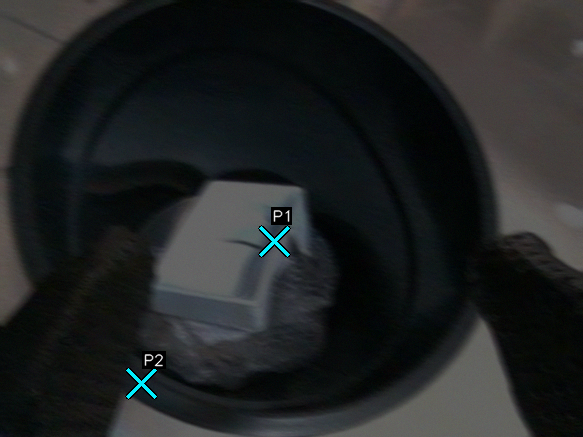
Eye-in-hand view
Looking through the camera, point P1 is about 14.9 inches away.
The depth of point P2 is 7.6 inches.
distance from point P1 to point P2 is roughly 7.8 inches
